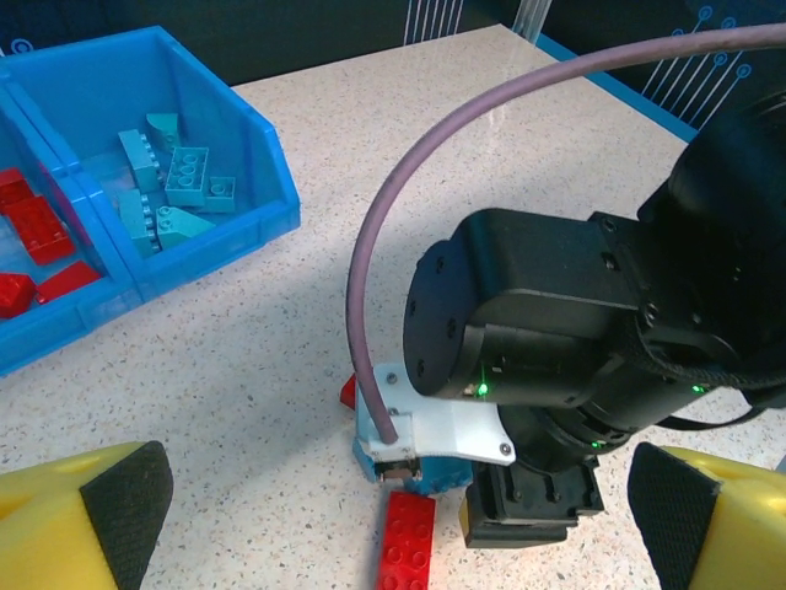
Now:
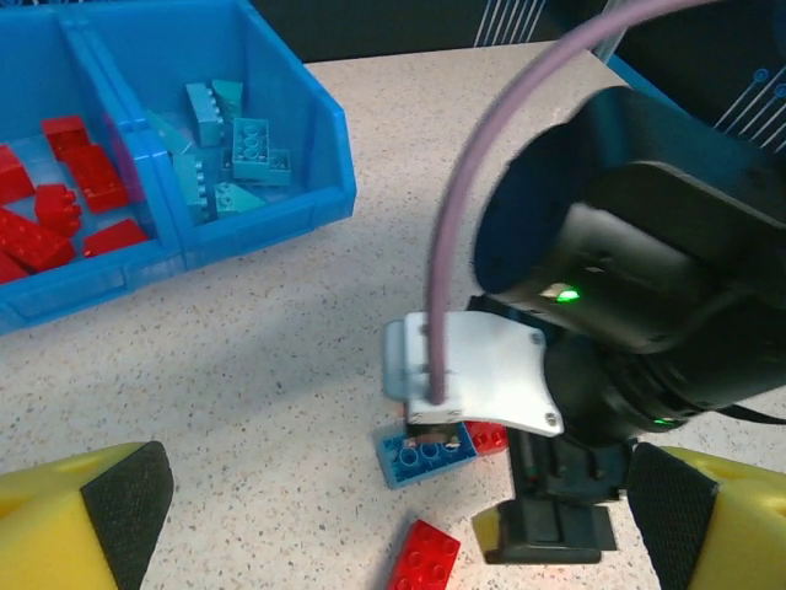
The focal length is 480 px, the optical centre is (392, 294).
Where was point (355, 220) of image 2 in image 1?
[306, 229]
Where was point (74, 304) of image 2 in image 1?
[35, 351]
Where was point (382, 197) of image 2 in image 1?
[330, 203]
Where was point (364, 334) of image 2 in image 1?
[327, 337]
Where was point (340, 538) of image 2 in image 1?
[327, 534]
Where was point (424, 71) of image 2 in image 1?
[357, 76]
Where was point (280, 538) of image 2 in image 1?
[269, 543]
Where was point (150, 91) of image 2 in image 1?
[86, 134]
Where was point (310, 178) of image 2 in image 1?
[254, 195]
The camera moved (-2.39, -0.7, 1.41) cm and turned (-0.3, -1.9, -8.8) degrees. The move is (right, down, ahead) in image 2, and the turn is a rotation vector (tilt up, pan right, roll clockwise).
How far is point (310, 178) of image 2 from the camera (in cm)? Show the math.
Same point in image 1: (254, 195)
Lens distortion: small
Corrected for the turn = (254, 195) rotated by (0.3, 1.9, 8.8) degrees = (288, 175)
Disparity in x = 288 − 310 = -22 px
Pixels from centre = 288 − 392 = -104 px
Depth = (focal length × move right − pixels from centre × move ahead) / disparity = (480 × (-2.39) − (-104) × 1.41) / (-22) = (-1147.2 − (-146.64)) / (-22) = -1000.56 / (-22) = 45.5 cm
